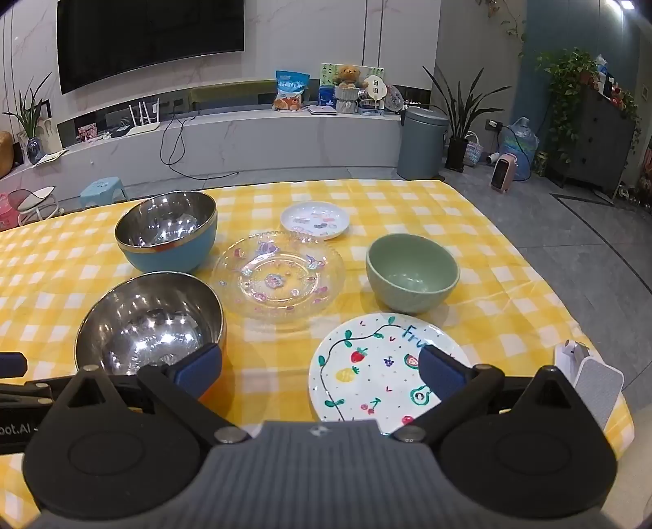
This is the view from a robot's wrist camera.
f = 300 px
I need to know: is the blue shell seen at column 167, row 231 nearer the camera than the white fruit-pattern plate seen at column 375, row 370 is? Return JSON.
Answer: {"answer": false}
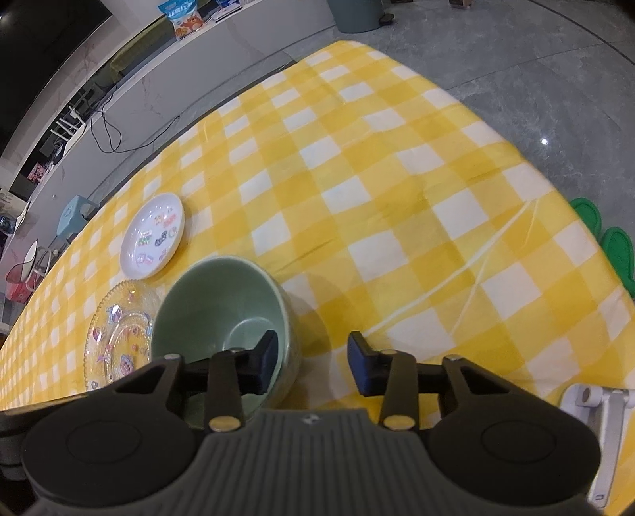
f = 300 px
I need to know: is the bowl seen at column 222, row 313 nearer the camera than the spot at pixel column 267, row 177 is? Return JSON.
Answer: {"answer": true}
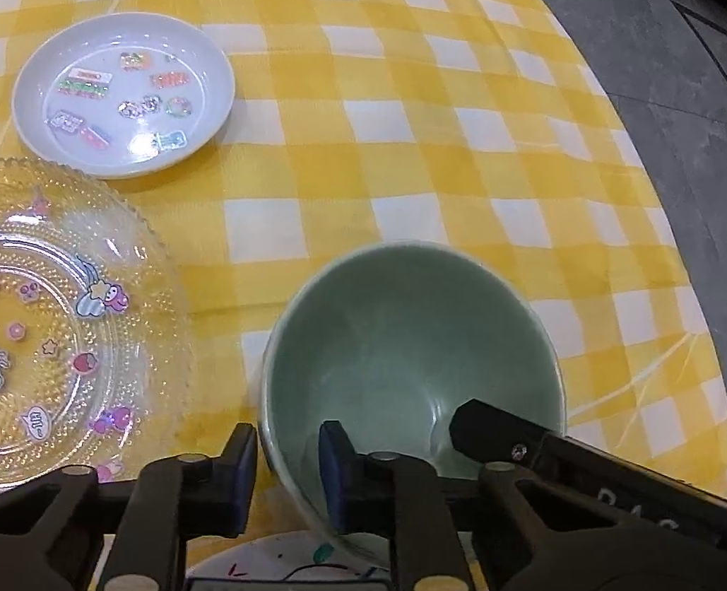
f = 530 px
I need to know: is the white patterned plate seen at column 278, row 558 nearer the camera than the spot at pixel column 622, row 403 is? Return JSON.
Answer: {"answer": true}
